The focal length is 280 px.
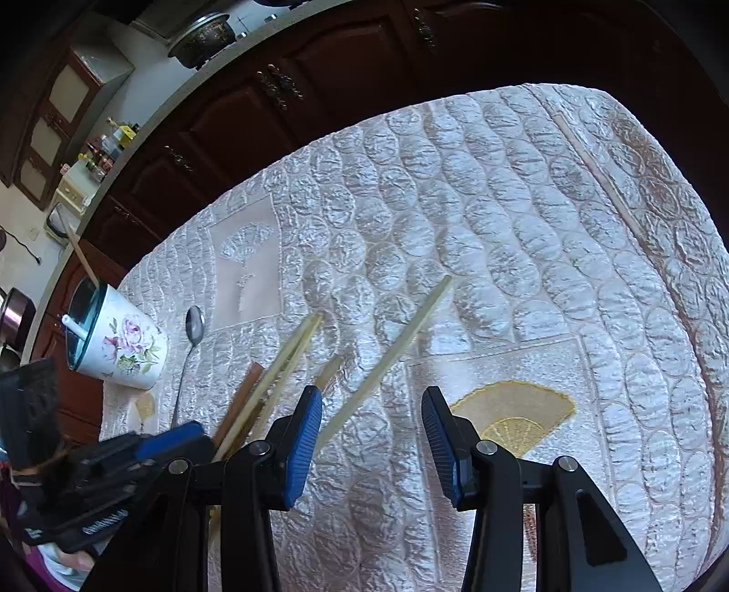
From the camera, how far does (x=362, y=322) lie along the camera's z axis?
19.1 centimetres

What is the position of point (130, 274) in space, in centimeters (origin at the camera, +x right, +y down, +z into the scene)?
(-41.4, -8.5, 35.7)

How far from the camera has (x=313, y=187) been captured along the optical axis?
24.0 cm

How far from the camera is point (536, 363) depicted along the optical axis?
5.26 inches

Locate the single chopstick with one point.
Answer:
(387,360)

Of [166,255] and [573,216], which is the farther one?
[166,255]

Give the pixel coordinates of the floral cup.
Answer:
[116,344]

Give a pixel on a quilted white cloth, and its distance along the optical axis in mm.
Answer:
(501, 228), 177 mm

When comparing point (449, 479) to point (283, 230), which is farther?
point (283, 230)

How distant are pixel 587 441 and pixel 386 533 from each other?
11.9 cm

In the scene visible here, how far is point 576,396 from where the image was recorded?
11.6cm

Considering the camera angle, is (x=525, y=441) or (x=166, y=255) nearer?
(x=525, y=441)

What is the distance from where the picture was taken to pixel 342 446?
0.157m

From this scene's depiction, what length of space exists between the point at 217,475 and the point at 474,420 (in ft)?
0.399

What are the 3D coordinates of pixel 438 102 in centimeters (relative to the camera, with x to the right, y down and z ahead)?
(6.7, -21.0, 20.0)

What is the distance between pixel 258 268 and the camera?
258 millimetres

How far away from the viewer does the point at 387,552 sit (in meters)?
0.117

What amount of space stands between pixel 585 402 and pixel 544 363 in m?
0.034

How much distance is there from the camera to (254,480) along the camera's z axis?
0.203ft

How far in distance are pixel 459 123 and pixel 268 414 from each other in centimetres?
28.5
